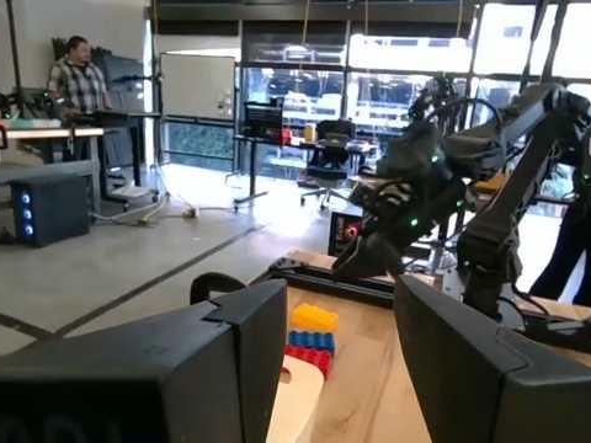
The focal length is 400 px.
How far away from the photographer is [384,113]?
14.021 ft

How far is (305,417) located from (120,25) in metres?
5.256

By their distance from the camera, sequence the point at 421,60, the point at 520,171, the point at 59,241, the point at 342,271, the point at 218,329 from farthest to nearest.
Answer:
the point at 421,60, the point at 59,241, the point at 520,171, the point at 342,271, the point at 218,329

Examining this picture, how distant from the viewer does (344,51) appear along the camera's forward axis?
4316 millimetres

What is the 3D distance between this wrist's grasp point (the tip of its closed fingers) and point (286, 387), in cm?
32.6

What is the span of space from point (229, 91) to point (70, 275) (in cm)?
285.0

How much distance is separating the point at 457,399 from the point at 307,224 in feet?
13.110

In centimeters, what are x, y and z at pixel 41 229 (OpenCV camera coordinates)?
(-196.0, 6.2, 308.5)

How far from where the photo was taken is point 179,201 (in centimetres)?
435.7

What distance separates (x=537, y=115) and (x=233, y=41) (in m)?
4.671

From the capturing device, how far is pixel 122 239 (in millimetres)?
3376

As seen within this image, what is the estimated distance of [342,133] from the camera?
386.2 cm

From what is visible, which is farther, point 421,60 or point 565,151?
point 421,60

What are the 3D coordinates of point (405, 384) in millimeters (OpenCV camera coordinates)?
(139, 206, 498)

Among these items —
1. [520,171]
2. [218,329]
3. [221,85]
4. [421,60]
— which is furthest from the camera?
[221,85]

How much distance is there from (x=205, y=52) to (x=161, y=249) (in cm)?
274.0

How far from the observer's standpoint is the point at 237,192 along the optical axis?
4.769m

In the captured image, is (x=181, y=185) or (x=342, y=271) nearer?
(x=342, y=271)

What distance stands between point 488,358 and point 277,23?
496.7 cm

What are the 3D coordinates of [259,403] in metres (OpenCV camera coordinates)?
(-0.007, 0.034, 0.074)

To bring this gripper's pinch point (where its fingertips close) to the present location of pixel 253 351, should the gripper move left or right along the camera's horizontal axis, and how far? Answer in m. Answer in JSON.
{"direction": "left", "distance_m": 0.020}

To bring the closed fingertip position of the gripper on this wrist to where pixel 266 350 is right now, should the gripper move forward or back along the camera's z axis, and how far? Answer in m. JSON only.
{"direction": "back", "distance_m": 0.030}

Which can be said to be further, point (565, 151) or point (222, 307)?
point (565, 151)

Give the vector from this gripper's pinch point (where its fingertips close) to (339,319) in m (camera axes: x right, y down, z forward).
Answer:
(0.059, 0.139, 0.538)

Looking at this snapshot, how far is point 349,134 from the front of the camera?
385.5 centimetres

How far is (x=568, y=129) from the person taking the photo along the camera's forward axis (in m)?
0.613

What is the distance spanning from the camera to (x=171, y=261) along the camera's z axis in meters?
2.974
